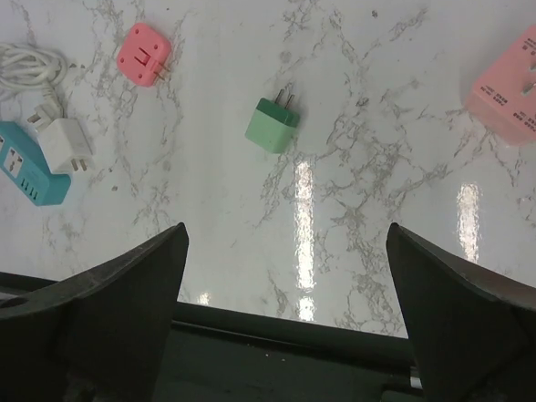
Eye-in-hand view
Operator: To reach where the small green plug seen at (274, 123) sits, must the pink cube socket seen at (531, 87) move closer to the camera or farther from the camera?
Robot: farther
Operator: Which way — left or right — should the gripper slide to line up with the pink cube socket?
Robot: right
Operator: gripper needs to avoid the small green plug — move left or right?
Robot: right
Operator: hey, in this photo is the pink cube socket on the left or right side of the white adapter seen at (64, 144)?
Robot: right
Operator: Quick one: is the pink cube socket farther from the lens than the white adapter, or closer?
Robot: closer
